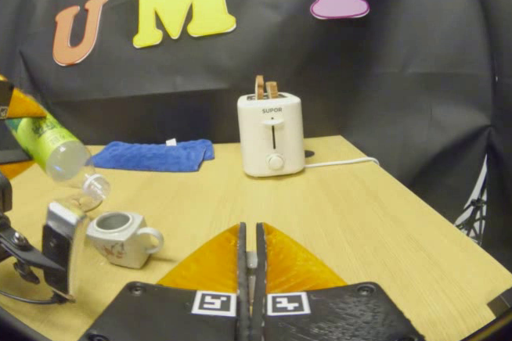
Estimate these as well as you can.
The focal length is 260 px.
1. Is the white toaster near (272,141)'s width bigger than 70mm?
yes
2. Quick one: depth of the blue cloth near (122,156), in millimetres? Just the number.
643
